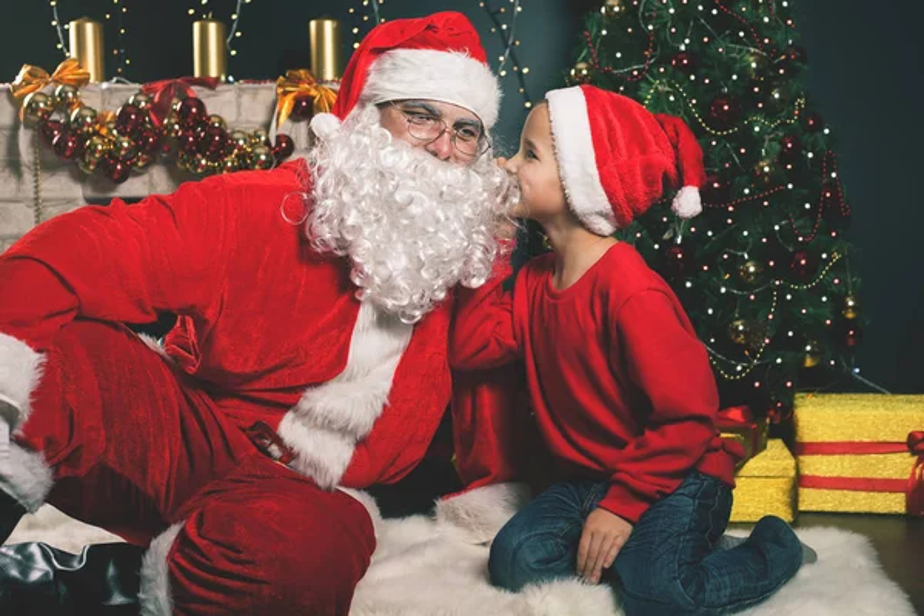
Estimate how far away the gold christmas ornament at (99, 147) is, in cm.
370.7
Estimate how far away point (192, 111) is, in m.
3.609
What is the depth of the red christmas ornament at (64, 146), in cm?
371.3
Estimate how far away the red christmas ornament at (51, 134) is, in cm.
372.1
